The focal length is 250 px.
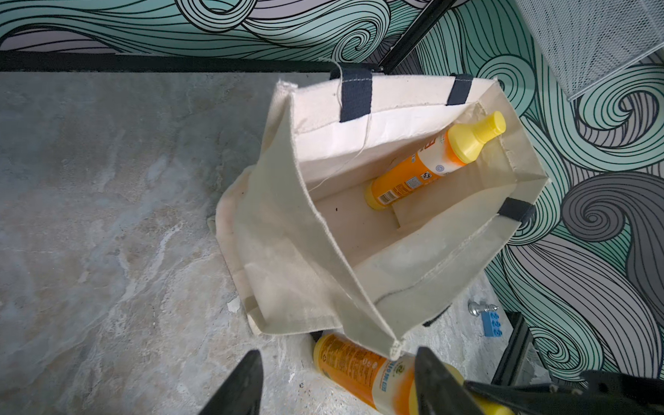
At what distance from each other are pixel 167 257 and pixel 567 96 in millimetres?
649

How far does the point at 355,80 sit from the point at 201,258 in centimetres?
25.7

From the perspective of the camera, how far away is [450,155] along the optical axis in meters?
0.340

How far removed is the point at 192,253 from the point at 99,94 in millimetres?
207

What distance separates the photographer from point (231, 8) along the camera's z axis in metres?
0.378

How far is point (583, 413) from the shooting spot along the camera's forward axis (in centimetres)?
13.6

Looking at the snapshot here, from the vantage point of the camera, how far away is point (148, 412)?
0.242 meters

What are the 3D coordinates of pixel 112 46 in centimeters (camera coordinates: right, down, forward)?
(-28.6, -19.7, 34.1)

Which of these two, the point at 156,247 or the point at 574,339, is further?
the point at 574,339

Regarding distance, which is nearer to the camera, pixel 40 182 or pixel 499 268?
pixel 40 182

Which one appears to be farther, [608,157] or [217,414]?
[608,157]

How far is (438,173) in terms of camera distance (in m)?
0.367

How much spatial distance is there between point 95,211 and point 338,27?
499mm

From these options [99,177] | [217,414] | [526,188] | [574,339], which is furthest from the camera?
[574,339]

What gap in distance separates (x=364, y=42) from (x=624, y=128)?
1.750 ft

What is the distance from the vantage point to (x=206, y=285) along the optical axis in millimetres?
300

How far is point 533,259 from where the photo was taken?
1.998 ft

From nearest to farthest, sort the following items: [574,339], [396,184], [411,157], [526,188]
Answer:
[526,188] → [411,157] → [396,184] → [574,339]

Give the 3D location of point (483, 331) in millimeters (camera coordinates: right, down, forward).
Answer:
(344, 263, 556)

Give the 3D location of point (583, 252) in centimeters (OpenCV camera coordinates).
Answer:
(55.1, 9.1, 53.4)

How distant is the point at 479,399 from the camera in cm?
15.5

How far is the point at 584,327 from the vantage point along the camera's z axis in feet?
1.861

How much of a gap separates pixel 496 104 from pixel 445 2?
40.5 cm
